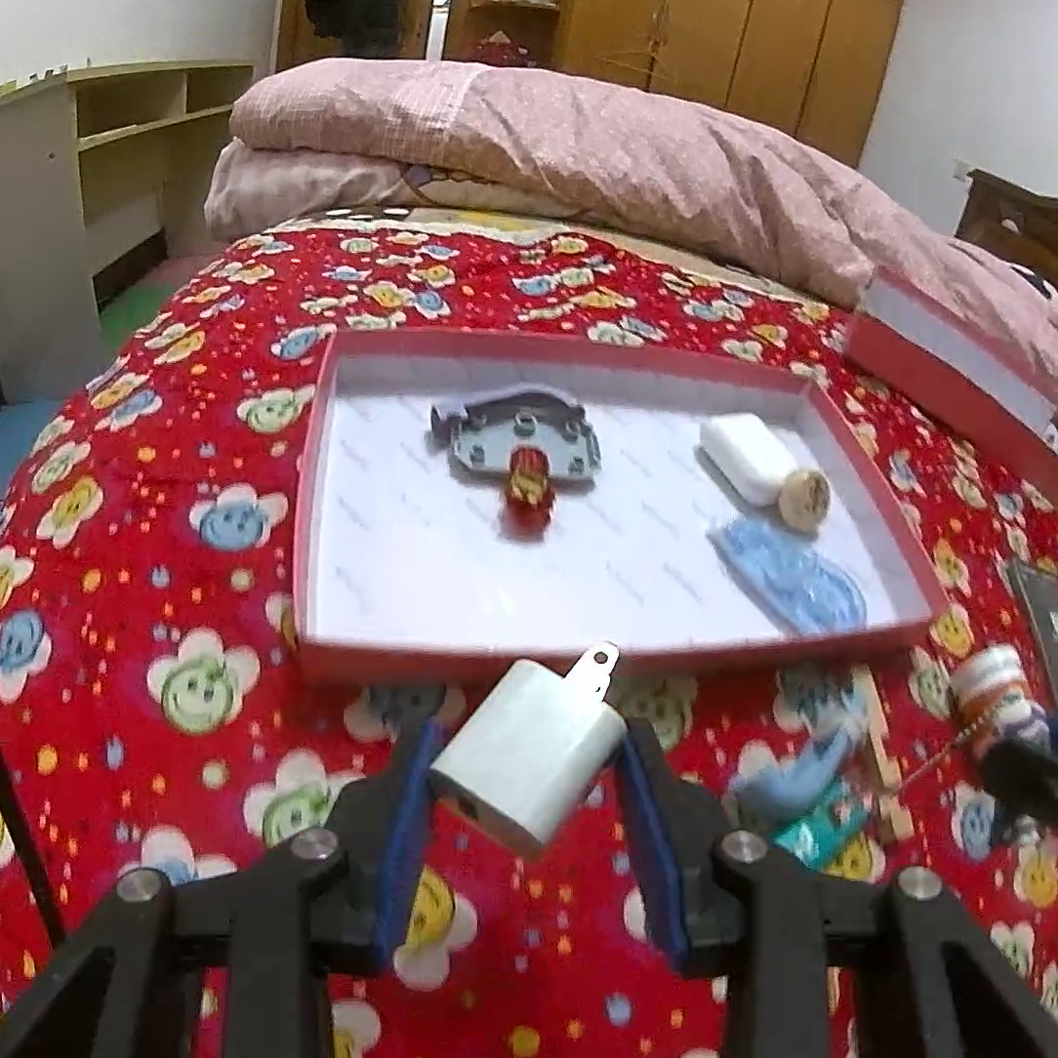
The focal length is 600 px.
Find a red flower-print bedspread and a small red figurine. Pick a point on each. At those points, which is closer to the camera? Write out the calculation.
Red flower-print bedspread: at (527, 1037), depth ≈ 13.8 cm
Small red figurine: at (527, 495), depth ≈ 23.7 cm
Comparison: 13.8 < 23.7
Answer: red flower-print bedspread
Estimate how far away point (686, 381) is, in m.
0.313
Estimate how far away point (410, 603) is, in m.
0.215
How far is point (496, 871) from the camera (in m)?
0.168
